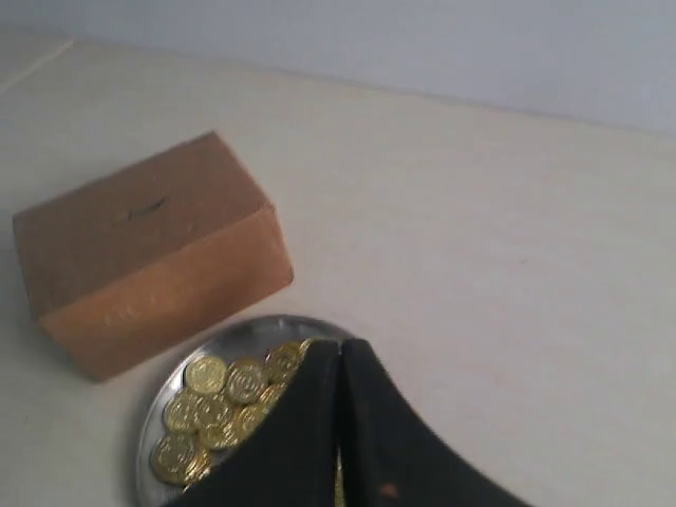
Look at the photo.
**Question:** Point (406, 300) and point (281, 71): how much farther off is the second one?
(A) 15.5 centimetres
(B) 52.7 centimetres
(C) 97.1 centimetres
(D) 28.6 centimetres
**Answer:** D

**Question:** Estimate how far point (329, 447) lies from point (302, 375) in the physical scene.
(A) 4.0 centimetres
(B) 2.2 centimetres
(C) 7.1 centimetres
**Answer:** B

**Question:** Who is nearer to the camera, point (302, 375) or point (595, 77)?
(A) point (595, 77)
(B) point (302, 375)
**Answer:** B

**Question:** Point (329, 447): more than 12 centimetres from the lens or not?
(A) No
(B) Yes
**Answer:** A

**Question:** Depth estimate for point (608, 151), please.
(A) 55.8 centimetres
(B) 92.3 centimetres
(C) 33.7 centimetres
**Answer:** A

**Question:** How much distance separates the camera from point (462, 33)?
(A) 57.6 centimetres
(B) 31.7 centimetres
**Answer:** A

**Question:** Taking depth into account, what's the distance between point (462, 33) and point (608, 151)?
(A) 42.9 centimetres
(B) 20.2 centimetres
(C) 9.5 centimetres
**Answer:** B

